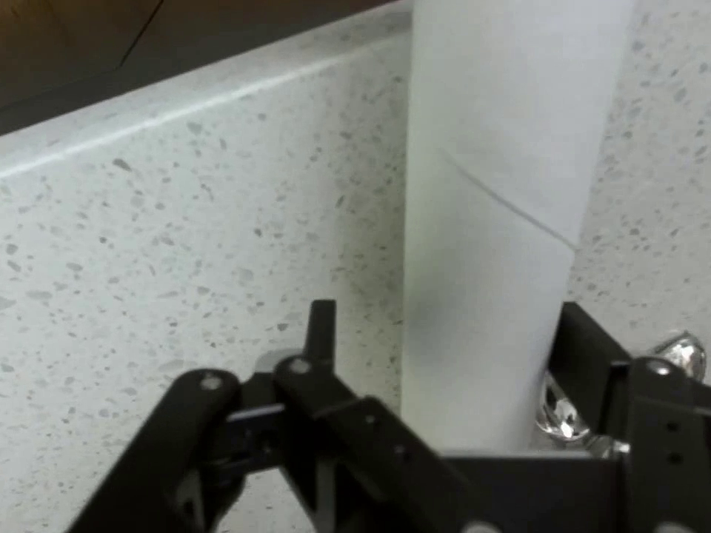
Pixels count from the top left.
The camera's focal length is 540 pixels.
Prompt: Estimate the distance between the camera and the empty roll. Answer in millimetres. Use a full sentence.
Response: From the lens, the empty roll is about 142 millimeters away.

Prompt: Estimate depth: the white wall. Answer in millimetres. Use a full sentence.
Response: I can't tell, because I don't see any white wall.

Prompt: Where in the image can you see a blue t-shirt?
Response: I don't see any blue t-shirt in this image.

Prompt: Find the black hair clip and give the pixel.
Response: I don't see the black hair clip anywhere in the frame.

